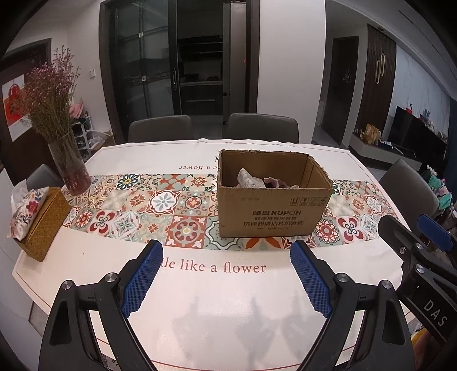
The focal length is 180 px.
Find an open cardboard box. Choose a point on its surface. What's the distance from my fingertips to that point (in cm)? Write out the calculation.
Where the fingertips would meet: at (226, 239), depth ≈ 13.1 cm
Open cardboard box: at (274, 212), depth ≈ 34.5 cm
Forward = object depth − fingertip depth = 34.5 − 13.1 = 21.4 cm
Right of the fingertips ≈ 9.8 cm
Down from the fingertips ≈ 0.2 cm
Total distance = √(forward² + right² + down²) = √(21.4² + 9.8² + 0.2²) = 23.5 cm
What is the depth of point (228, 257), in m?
0.371
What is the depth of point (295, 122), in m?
0.818
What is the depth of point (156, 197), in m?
0.515
